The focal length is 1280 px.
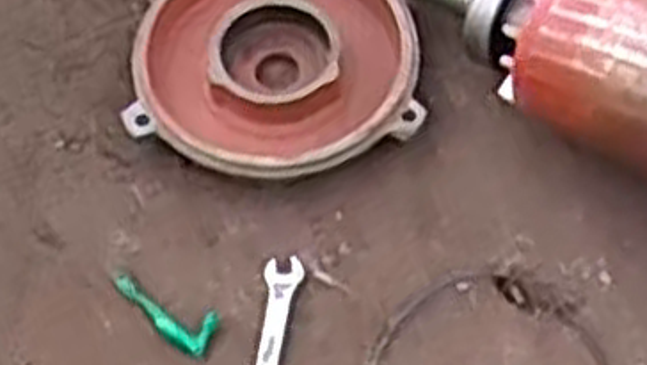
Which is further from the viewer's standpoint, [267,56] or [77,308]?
[267,56]

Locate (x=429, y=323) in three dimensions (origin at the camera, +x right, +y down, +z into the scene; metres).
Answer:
(0.063, 0.084, 0.768)

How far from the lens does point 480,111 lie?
83.4 centimetres

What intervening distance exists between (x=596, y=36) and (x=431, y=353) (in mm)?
207

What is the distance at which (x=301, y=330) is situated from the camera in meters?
0.764

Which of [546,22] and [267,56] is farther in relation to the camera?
[267,56]

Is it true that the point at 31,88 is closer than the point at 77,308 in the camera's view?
No

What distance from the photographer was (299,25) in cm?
84.6

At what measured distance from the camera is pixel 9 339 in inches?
29.85

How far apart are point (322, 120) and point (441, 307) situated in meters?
0.145

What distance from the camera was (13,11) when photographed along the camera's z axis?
34.67 inches

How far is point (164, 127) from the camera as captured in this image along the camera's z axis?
0.799 meters

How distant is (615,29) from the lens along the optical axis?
73.8 cm

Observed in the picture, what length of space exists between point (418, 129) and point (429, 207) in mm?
52

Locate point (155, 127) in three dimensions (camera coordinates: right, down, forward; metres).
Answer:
(-0.105, -0.035, 0.802)

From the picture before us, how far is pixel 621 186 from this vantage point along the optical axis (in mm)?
812

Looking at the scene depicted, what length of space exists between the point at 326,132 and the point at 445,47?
9.9 cm

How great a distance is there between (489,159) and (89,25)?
0.287 m

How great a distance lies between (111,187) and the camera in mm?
810

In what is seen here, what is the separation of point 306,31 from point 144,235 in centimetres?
17.3

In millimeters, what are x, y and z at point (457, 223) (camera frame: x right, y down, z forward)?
(84, 26, 805)
